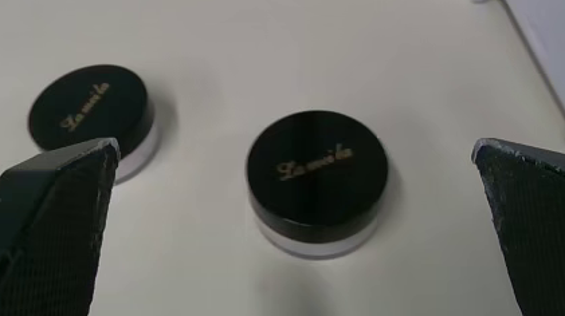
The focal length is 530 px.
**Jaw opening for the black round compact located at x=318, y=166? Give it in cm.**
5.0 cm

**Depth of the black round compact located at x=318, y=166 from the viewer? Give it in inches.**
7.9 in

